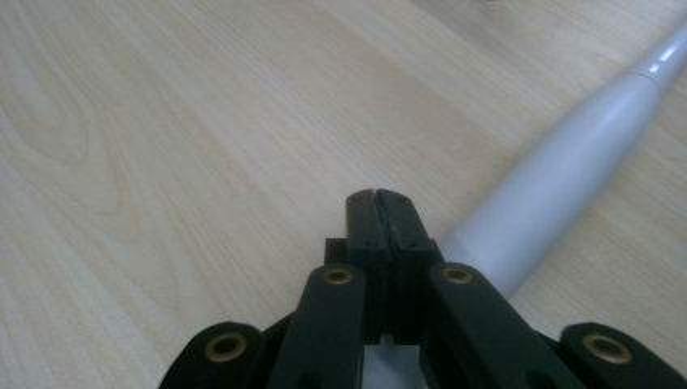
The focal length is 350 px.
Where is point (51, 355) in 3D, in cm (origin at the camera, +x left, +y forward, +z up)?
(9.5, 11.4, -5.2)

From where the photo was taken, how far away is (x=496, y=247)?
9.3 cm

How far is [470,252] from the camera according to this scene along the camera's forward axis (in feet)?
0.308

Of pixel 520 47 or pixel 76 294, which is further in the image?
pixel 520 47

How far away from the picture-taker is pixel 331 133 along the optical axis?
0.468 feet

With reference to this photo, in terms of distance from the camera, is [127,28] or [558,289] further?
[127,28]

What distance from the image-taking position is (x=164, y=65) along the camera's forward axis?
16.1 cm

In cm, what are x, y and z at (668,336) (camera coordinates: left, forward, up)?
(-10.0, 10.8, -4.3)

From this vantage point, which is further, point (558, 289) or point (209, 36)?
point (209, 36)

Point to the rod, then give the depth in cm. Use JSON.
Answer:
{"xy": [559, 174], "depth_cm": 12.2}

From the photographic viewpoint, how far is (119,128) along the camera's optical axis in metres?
0.148

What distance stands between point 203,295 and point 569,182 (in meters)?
0.131

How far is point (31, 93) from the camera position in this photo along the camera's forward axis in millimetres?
159

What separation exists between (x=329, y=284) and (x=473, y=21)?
5.98 inches

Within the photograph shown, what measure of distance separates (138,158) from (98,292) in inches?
2.10

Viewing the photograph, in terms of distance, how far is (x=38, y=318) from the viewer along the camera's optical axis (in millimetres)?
119

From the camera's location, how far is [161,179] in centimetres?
13.8

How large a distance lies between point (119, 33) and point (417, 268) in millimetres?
183
